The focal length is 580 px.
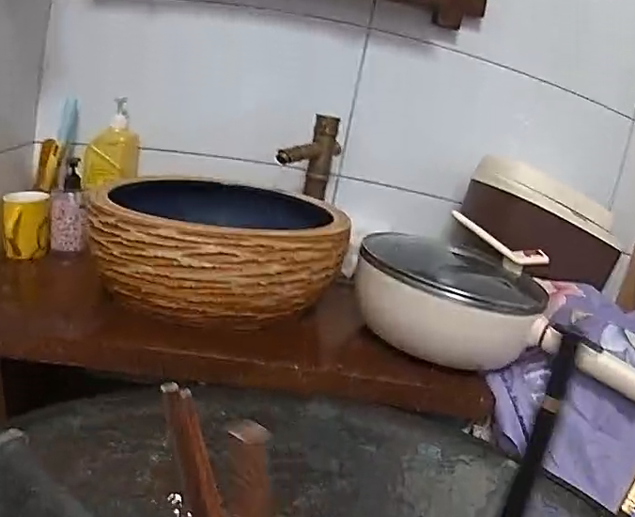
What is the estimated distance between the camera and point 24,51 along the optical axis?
2.937ft

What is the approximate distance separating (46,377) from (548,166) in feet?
3.35

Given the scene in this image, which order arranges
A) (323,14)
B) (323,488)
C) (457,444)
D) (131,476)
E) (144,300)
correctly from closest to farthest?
(131,476)
(323,488)
(457,444)
(144,300)
(323,14)

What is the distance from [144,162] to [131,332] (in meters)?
0.47

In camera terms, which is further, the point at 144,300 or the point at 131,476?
the point at 144,300

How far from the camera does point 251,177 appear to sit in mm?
1097

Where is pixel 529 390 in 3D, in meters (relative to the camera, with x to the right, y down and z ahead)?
(0.300, 0.173, 0.759)

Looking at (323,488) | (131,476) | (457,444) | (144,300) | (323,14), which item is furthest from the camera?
(323,14)

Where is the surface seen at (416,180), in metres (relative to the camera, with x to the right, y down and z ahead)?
(0.193, -0.160, 1.128)

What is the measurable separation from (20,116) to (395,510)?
2.969 feet

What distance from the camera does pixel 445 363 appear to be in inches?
29.76

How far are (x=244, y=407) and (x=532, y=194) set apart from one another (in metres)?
0.61

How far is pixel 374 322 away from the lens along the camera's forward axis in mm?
793

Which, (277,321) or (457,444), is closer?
(457,444)

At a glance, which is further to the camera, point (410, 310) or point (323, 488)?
point (410, 310)

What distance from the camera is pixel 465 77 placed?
1.08 metres

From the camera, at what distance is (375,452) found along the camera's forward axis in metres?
0.55

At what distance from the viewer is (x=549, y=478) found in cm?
56.3

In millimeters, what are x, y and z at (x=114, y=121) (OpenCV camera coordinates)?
(-359, -265, 993)

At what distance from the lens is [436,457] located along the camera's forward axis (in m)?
0.56

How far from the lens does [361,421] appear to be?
60.6 centimetres

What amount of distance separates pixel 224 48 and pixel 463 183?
52.6 cm

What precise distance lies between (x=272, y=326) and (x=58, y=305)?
304 millimetres
